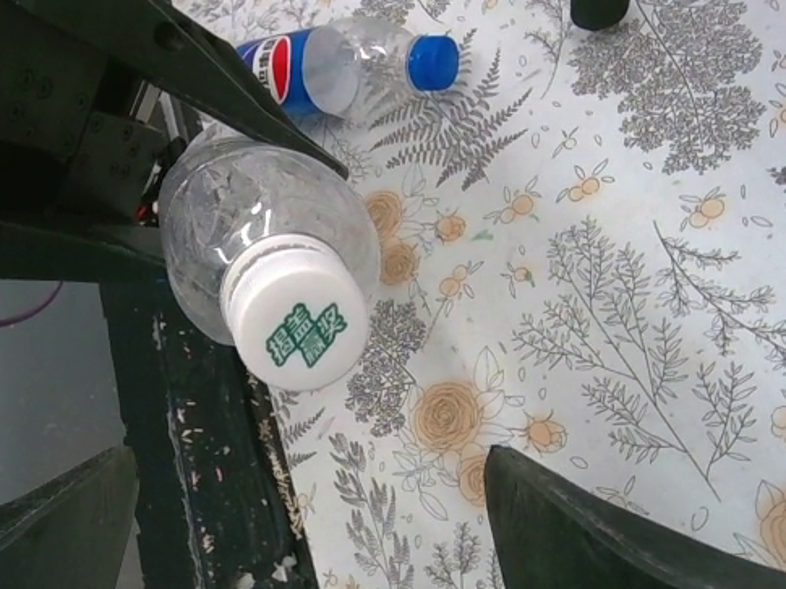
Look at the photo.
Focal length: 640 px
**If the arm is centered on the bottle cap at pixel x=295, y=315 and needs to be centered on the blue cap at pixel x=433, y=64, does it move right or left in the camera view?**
right

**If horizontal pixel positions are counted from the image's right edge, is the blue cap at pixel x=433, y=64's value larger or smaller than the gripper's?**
smaller

